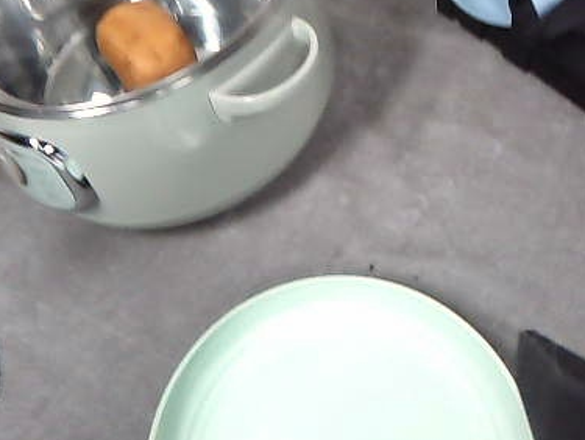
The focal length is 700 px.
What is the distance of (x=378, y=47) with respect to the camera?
21.63 inches

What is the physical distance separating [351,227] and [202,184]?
103 mm

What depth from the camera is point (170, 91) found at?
378 millimetres

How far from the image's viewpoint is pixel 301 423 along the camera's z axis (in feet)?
1.299

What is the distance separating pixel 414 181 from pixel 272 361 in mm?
155

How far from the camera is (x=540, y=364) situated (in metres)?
0.104

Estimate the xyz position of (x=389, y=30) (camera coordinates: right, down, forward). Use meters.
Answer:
(0.076, -0.150, 0.556)

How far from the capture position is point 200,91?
1.263 ft

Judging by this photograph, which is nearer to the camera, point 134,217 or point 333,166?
point 134,217

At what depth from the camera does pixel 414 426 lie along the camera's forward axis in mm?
384

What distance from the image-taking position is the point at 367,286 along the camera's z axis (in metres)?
0.414

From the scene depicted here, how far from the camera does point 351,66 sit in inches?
21.44

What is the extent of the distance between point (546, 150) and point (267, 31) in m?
0.202

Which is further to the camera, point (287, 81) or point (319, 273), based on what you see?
point (319, 273)

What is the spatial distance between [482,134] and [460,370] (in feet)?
0.567

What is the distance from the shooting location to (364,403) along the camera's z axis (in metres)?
0.396

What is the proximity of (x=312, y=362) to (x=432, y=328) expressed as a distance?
7.1cm

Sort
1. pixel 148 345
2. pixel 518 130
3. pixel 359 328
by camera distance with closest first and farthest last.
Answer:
pixel 359 328
pixel 148 345
pixel 518 130

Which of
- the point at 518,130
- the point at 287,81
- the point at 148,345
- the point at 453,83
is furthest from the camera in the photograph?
the point at 453,83

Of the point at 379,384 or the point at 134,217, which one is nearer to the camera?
the point at 379,384

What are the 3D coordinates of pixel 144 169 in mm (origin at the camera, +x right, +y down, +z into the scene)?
(-88, -30, 413)

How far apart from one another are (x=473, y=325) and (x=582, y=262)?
0.074 metres

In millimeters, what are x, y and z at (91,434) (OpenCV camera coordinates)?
(-120, 128, 424)
